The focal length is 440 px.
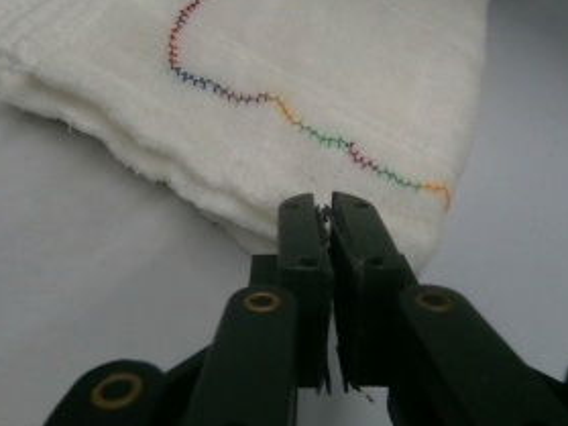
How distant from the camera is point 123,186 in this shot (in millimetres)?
122

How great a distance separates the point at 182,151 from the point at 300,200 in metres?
0.041

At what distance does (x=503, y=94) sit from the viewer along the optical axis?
0.169 metres

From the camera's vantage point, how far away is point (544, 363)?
0.395 feet

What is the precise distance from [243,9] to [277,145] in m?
0.059

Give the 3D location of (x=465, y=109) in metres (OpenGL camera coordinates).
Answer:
(0.065, 0.037, -0.158)

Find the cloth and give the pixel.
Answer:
(273, 54)

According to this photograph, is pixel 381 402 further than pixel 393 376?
Yes

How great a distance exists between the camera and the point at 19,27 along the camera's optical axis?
0.420ft

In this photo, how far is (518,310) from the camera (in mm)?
130

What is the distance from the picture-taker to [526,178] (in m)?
0.153

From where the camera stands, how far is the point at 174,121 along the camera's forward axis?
0.411ft

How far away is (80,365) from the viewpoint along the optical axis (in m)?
0.101

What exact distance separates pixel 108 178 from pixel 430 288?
0.091 metres

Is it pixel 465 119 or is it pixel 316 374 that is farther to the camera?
pixel 465 119

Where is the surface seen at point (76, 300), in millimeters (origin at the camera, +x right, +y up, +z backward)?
(-51, -21, -107)

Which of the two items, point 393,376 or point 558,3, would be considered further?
point 558,3
